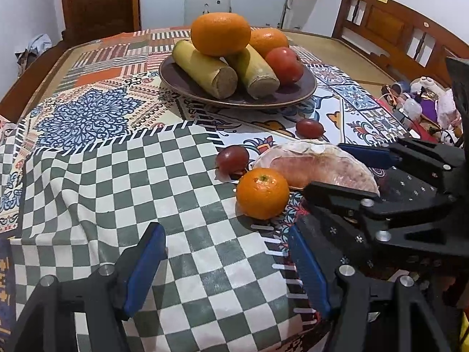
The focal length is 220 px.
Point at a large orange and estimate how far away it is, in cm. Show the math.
Pixel: (262, 194)
Endpoints: (236, 193), (289, 193)
Apparent size = 289 - 236 = 53 px
Physical size ~ 3.3 cm
Depth = focal length * physical size / apparent size = 220 * 3.3 / 53 = 13.7 cm
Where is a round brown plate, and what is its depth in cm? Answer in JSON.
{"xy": [173, 76], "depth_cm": 23.8}
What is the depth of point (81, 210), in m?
0.12
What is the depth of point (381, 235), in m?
0.09
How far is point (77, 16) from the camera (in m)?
1.63
